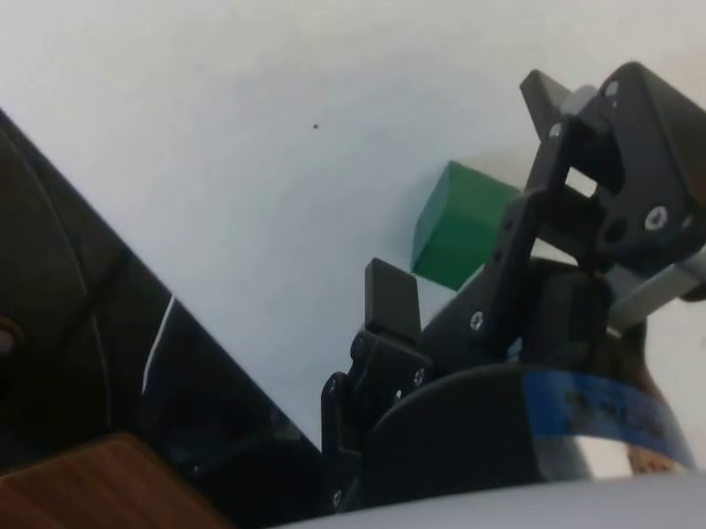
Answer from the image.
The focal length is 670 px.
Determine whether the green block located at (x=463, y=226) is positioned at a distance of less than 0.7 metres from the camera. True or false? True
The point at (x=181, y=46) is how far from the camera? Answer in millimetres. About 361 millimetres
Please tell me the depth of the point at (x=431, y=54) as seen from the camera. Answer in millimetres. About 344 millimetres
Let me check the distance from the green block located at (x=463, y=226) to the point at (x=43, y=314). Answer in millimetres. About 1592 millimetres
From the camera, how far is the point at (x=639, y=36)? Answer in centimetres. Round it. About 32 centimetres
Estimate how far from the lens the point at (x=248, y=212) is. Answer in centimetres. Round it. About 42 centimetres
